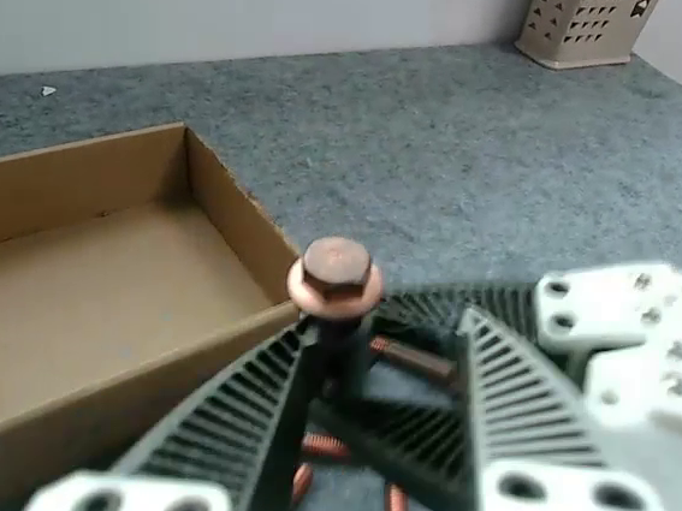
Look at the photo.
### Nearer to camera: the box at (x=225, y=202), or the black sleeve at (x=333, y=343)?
Closer: the black sleeve

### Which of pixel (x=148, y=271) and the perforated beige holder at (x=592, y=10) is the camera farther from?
Looks like the perforated beige holder at (x=592, y=10).

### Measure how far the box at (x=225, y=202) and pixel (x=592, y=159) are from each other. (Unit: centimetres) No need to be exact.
Roughly 33 centimeters in a straight line.

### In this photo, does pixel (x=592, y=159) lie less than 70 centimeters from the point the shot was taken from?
yes

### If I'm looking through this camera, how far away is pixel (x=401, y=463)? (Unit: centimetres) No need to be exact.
It's 12 centimeters away.

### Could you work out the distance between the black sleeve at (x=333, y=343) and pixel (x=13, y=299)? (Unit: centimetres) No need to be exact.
Roughly 22 centimeters in a straight line.

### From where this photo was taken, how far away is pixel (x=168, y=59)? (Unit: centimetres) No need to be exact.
Pixel (x=168, y=59) sits about 47 centimeters away.

